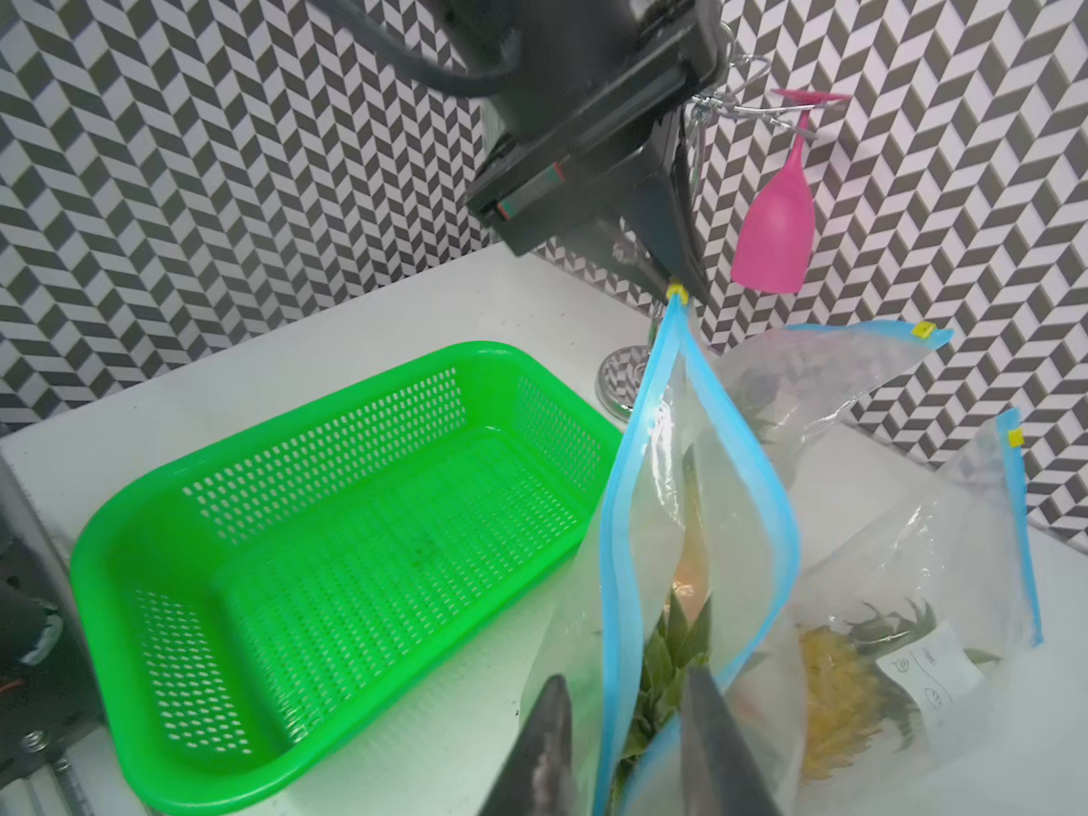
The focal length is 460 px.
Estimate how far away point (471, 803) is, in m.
0.06
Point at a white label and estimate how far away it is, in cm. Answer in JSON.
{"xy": [933, 668], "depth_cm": 29.7}
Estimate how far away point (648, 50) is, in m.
0.15
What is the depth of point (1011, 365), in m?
0.51
